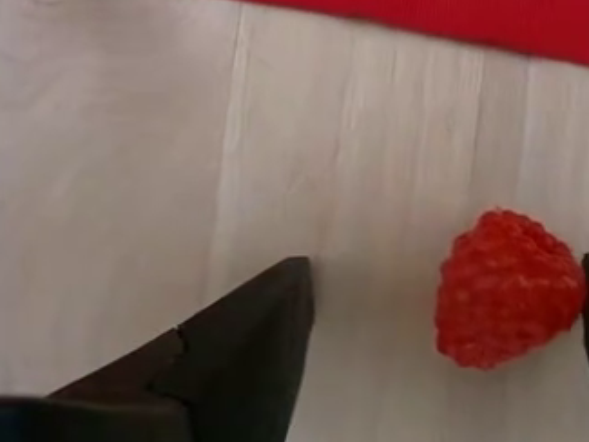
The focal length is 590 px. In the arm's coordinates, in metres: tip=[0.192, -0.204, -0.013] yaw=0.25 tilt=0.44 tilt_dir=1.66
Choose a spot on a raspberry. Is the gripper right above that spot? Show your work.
Raspberry: at (510, 292)
Where the gripper would land: (427, 281)
Error right in the picture ≈ 0.009 m
Error up in the picture ≈ 0.000 m
Picture right, in the arm's axes = (cos(yaw), sin(yaw)) = (cos(0.25), sin(0.25)) = (0.969, 0.247)
Picture up, in the arm's axes = (-sin(yaw), cos(yaw)) = (-0.247, 0.969)
Move = error right × picture right + error up × picture up = 0.009 × (0.969, 0.247) + 0.000 × (-0.247, 0.969) = (0.009, 0.002) m
New position = tip + move = (0.192, -0.204) + (0.009, 0.002) = (0.201, -0.202) m
Length of the move = √(0.009² + 0.002²) = 0.009 m
Lined up (within 0.02 m)? 0.009 < 0.02, so yes
